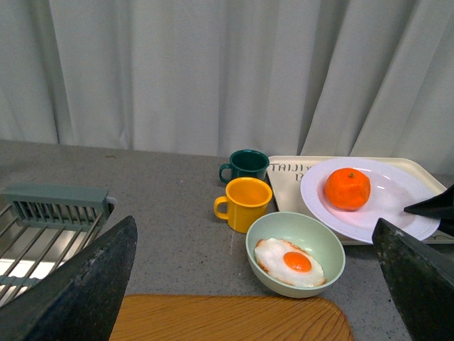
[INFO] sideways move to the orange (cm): 20 right
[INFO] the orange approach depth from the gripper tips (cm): 33
